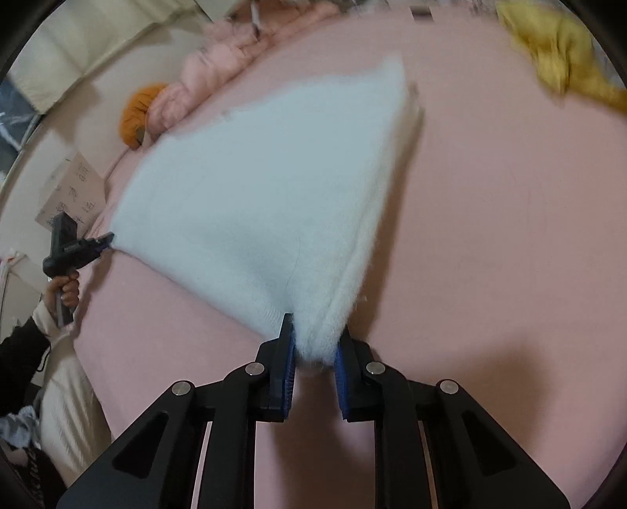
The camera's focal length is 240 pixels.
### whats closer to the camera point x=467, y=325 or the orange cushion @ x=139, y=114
point x=467, y=325

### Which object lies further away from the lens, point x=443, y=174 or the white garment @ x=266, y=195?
the white garment @ x=266, y=195

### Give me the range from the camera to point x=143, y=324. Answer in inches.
7.1 inches

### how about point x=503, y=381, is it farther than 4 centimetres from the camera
yes

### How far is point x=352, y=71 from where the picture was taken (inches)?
9.6 inches

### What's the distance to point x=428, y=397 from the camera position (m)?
0.063 metres

